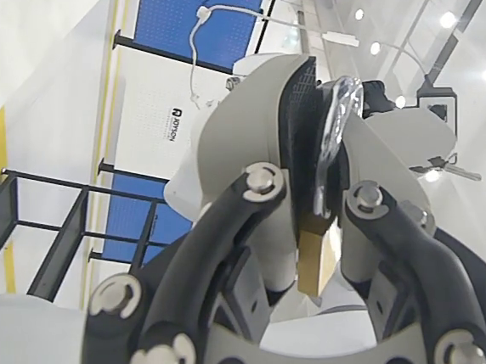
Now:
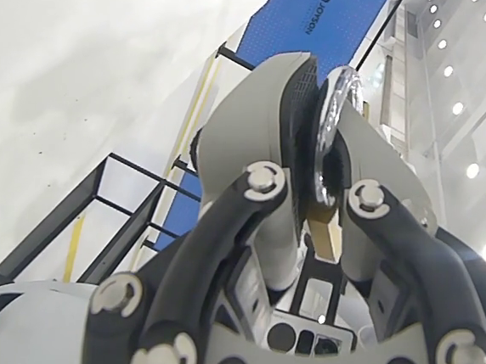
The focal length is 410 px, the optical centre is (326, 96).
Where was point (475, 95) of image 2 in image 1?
[388, 32]
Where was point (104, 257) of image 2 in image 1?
[45, 277]
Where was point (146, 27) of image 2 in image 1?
out of view
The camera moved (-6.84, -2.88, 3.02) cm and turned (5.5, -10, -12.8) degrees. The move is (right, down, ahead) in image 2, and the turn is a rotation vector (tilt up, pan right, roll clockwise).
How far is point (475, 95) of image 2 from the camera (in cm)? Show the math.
In image 1: (388, 32)
Lens distortion: small
Corrected for the turn = (388, 32) rotated by (-5.5, 10, 12.8) degrees = (471, 94)
Shift in x = 471 - 475 = -4 px, too small to triangulate
Depth: about 766.4 cm
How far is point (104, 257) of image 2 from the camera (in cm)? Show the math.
In image 1: (45, 277)
Lens distortion: too large to triangulate
Depth: about 174.0 cm
